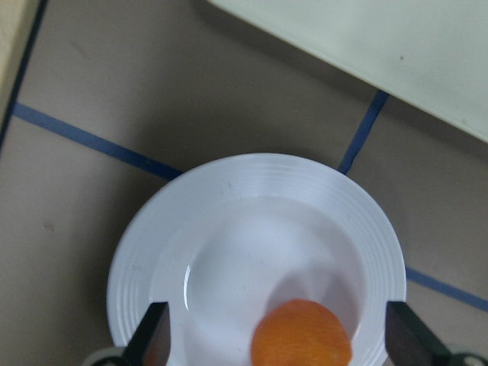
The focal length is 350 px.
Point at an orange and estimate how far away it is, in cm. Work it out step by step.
Pixel: (300, 333)
Opposite edges: (255, 332), (345, 332)
Size in the image = 345 - 255 = 90 px
Physical size: about 6.6 cm
Depth = focal length * physical size / size in the image = 350 * 6.6 / 90 = 25.7 cm
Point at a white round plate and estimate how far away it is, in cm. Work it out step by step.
Pixel: (249, 232)
Opposite edges: (113, 259), (402, 259)
Size in the image = 402 - 113 = 289 px
Physical size: about 20.8 cm
Depth = focal length * physical size / size in the image = 350 * 20.8 / 289 = 25.2 cm
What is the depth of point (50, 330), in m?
0.285
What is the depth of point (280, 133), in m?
0.266
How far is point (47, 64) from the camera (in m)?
0.240
